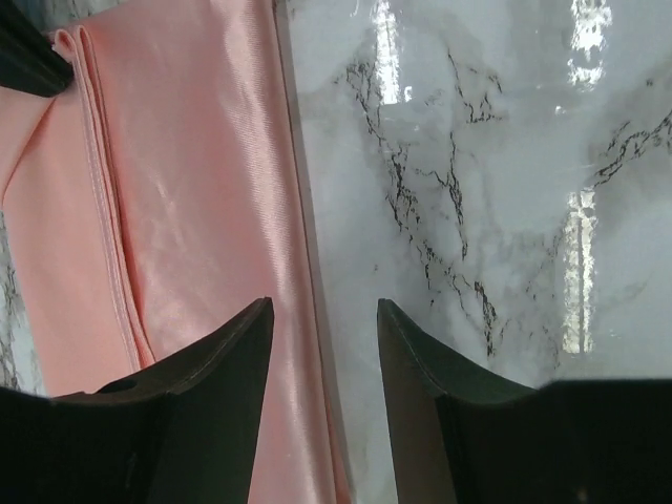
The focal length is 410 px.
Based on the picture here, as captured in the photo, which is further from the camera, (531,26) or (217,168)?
(217,168)

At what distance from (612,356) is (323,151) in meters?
0.133

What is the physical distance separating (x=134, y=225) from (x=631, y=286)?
0.696ft

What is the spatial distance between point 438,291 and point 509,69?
0.084 meters

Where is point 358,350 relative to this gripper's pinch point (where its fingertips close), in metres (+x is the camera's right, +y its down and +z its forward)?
(0.015, 0.022, 0.029)

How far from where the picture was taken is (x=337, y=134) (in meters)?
0.163

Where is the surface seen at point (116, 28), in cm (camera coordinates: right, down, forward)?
(-10.1, -10.3, 18.4)

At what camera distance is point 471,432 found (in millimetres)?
47

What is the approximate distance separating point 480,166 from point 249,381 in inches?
4.25

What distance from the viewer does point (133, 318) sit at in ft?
0.689

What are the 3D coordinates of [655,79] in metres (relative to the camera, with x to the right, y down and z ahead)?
(0.100, -0.056, 0.129)

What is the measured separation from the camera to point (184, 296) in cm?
20.1

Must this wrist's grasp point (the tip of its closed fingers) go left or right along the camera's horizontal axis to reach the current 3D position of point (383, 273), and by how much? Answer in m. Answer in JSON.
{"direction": "right", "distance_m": 0.025}

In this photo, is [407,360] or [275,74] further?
[275,74]

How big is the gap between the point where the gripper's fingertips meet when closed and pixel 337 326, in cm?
3.3

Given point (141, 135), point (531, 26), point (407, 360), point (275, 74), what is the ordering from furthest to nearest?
point (141, 135), point (275, 74), point (531, 26), point (407, 360)

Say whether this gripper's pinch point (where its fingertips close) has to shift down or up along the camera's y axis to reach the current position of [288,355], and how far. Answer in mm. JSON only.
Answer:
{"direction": "down", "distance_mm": 27}

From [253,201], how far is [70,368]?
0.509 feet

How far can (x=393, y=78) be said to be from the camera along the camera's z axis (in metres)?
0.153

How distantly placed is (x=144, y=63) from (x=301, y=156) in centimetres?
8.6

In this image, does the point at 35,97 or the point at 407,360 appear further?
the point at 35,97

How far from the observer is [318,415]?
0.189m

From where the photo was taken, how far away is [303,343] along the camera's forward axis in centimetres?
18.4

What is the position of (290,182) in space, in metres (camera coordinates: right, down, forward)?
(-0.020, -0.031, 0.172)

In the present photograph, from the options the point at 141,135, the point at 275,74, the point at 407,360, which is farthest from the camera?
the point at 141,135

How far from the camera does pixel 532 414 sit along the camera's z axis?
3.6 cm

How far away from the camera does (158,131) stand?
0.186m
